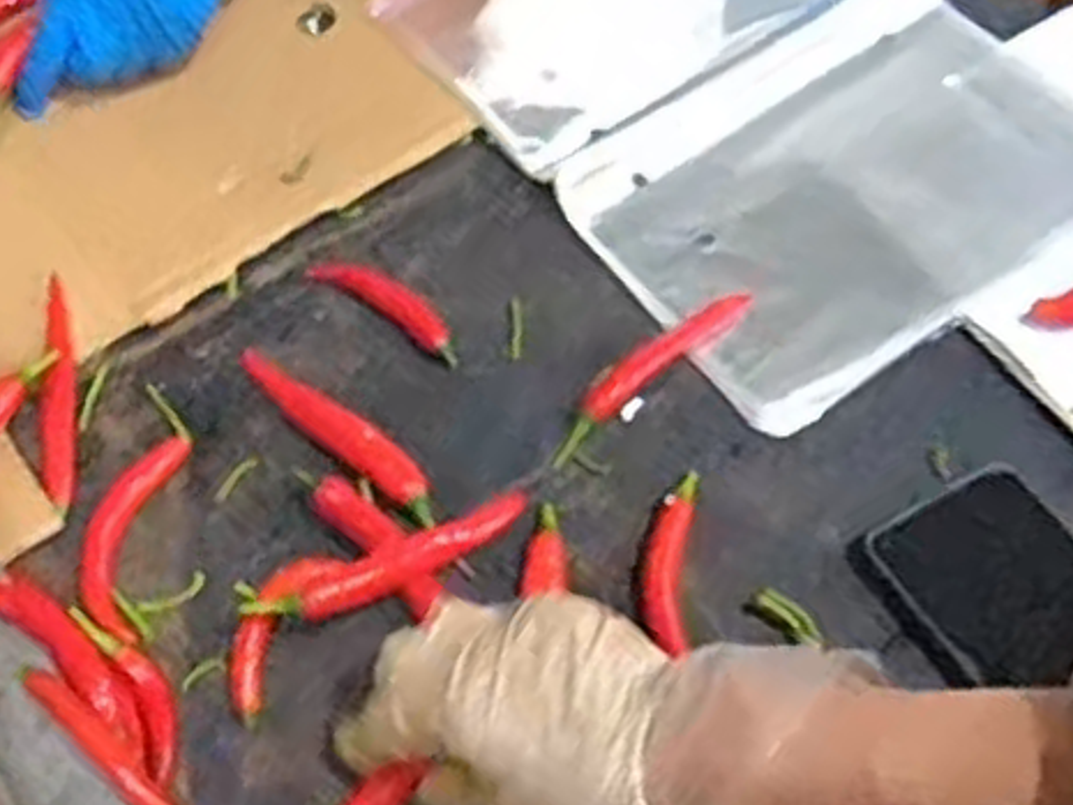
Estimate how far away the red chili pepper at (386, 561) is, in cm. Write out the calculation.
Edge pixels: (274, 612), (527, 500)
Actual size: about 11.9 cm
Apparent size = sqrt((527 - 274)^2 + (612 - 500)^2) = 277 px
Focal length: about 1360 px
Distance from the camera = focal length * actual size / apparent size = 1360 * 11.9 / 277 = 58.4 cm
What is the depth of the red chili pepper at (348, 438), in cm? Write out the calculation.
Edge pixels: (241, 356), (432, 510)
Actual size: about 11.4 cm
Apparent size = sqrt((432 - 241)^2 + (510 - 356)^2) = 245 px
Distance from the camera = focal length * actual size / apparent size = 1360 * 11.4 / 245 = 63.3 cm
